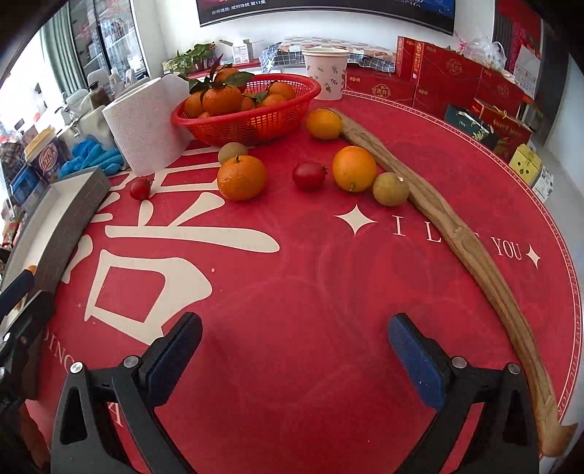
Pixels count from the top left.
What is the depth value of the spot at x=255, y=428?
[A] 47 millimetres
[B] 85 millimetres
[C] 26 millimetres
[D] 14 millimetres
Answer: B
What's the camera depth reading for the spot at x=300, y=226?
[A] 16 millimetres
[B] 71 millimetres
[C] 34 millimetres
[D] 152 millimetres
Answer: D
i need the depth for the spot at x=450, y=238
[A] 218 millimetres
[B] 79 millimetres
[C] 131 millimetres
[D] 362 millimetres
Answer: C
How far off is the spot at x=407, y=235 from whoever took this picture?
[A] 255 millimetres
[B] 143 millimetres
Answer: B
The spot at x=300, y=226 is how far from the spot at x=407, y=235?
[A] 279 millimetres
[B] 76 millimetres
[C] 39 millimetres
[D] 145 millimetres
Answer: B
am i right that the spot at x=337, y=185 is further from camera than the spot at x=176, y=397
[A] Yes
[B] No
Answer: A
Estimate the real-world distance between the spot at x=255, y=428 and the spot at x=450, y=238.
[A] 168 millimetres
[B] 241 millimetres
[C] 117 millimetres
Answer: A
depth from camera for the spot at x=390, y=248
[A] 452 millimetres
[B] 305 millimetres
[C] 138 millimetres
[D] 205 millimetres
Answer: C
